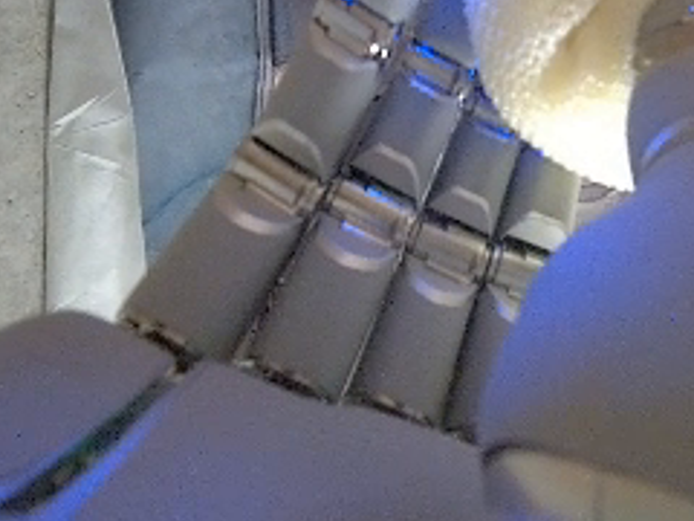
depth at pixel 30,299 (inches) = 27
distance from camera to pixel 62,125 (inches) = 25
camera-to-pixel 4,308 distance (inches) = 25
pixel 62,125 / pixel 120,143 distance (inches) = 2
